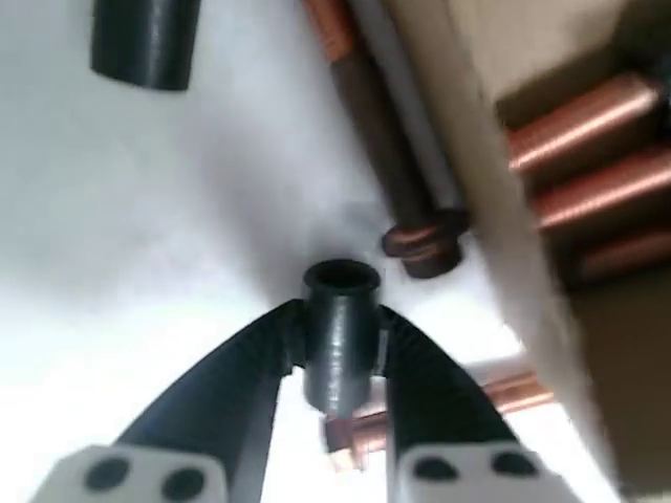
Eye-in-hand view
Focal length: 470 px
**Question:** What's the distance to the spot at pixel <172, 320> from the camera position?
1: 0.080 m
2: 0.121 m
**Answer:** 2: 0.121 m

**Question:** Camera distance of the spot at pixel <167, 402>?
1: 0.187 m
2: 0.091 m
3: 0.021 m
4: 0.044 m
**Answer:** 2: 0.091 m

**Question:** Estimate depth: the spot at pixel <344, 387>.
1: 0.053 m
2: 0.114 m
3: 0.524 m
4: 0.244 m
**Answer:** 2: 0.114 m

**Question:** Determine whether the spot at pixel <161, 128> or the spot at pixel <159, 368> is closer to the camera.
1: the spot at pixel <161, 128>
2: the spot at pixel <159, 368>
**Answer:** 1: the spot at pixel <161, 128>

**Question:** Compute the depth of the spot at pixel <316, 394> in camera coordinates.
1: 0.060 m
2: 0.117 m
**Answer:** 2: 0.117 m

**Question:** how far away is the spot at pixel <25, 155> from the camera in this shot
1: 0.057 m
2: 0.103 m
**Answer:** 2: 0.103 m

